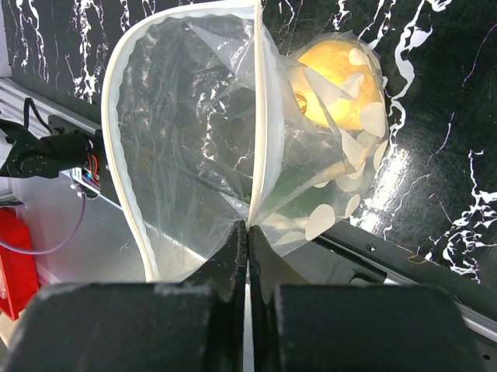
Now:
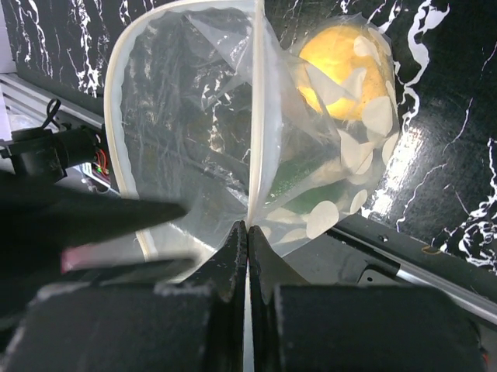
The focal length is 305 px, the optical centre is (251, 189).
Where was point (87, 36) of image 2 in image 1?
[86, 44]
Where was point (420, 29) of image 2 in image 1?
[406, 46]
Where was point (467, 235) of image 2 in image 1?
[450, 243]
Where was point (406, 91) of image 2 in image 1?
[393, 104]
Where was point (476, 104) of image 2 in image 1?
[457, 117]
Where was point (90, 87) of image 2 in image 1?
[86, 93]
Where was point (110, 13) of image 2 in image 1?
[111, 23]
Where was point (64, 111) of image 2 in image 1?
[58, 116]
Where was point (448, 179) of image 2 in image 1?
[432, 189]
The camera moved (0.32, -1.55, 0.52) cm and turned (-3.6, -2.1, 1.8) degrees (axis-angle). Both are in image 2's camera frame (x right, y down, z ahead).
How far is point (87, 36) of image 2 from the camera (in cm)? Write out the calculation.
Same point in image 1: (86, 44)
Lens distortion: small
Without the rotation = (86, 44) rotated by (3.6, 2.1, -1.8) degrees = (90, 28)
Parallax in y = 28 - 36 = -8 px, too small to triangulate
Depth ≈ 47.2 cm
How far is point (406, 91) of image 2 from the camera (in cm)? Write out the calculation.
Same point in image 1: (393, 104)
Lens distortion: small
Without the rotation = (393, 104) rotated by (3.6, 2.1, -1.8) degrees = (407, 76)
Parallax in y = 76 - 91 = -15 px
Pixels from centre = 76 - 189 = -113 px
Depth = (focal length · move down - pixels from centre · move ahead) / parallax = (305 · (-1.55) - (-113) · 0.52) / (-15) = (-472.75 - (-58.76)) / (-15) = -413.99 / (-15) = 27.6 cm
